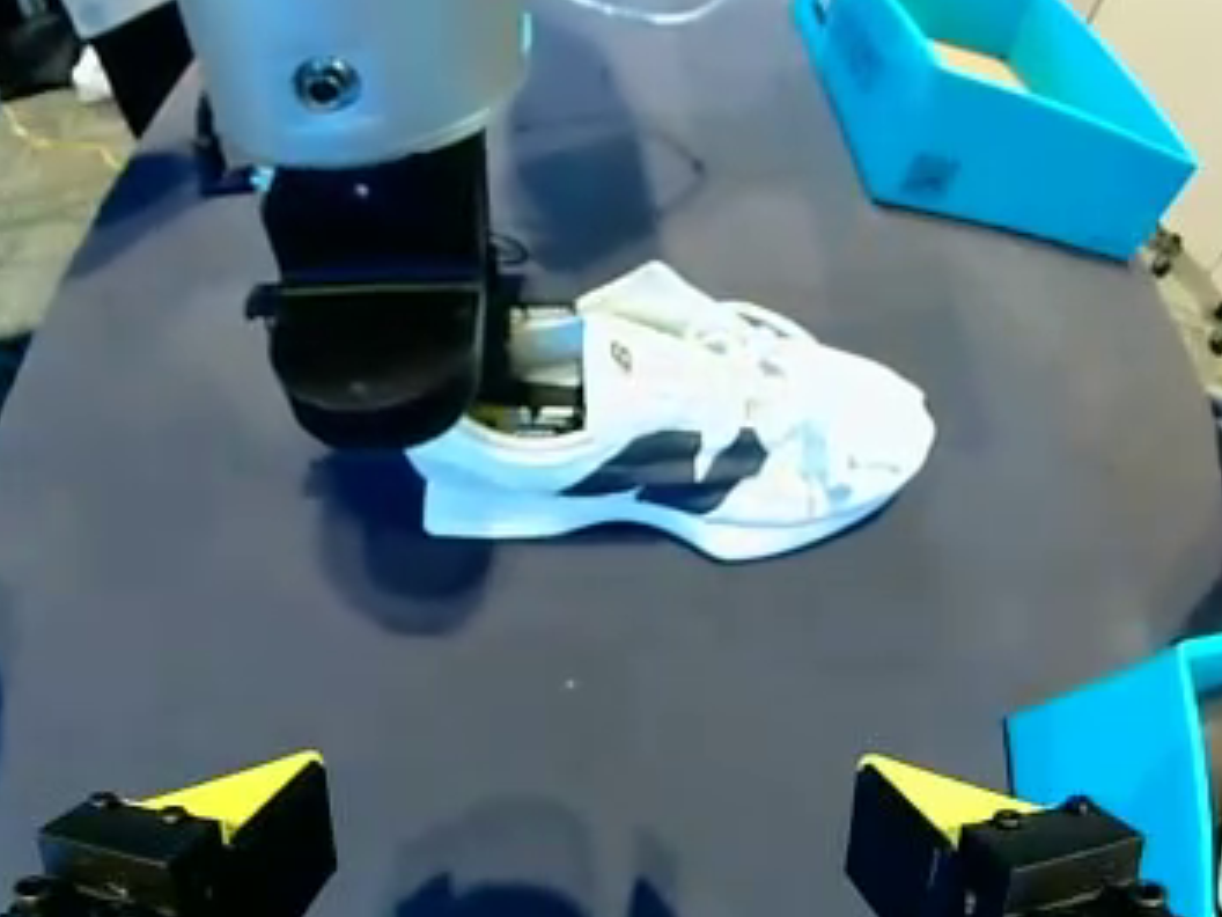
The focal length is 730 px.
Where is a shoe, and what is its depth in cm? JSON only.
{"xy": [671, 411], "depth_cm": 31.7}
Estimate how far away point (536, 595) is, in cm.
36.9
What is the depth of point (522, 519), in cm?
37.1
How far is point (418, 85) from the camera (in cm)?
15.3
